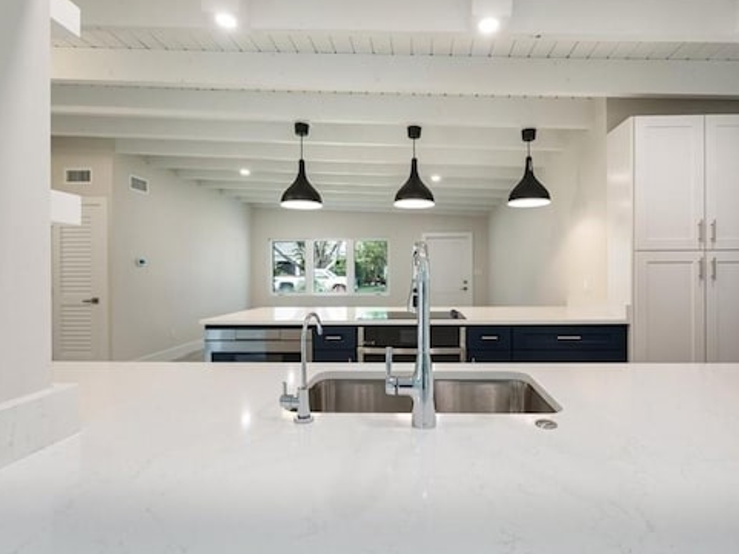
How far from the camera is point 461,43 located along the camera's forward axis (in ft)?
9.53

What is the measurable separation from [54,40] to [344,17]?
205cm

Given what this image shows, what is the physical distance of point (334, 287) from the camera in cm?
898

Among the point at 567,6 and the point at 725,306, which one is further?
the point at 725,306

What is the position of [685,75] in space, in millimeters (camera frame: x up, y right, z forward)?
(1409, 2220, 2966)

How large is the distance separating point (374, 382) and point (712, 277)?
265 centimetres

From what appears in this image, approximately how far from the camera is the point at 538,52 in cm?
300

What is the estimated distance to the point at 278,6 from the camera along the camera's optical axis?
2.46m

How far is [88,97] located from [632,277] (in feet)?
14.5

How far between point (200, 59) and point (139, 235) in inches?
121

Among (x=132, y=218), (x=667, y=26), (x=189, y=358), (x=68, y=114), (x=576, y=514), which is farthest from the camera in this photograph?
(x=189, y=358)

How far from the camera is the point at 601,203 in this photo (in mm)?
3513

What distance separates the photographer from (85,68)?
3.23 meters

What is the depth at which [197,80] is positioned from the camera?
3216mm

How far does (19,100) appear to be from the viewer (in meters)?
0.89

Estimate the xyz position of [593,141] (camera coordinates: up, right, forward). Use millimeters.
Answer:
(1166, 1944, 3723)

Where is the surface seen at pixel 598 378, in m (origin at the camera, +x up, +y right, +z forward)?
(-0.32, 0.71, 1.33)

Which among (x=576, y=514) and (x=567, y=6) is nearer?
(x=576, y=514)

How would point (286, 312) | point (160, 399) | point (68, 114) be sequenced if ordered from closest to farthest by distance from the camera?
point (160, 399), point (286, 312), point (68, 114)

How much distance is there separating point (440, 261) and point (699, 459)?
8061 mm

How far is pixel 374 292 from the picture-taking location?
8884 millimetres

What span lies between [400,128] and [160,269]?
366cm

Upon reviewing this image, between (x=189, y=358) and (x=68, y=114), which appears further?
(x=189, y=358)
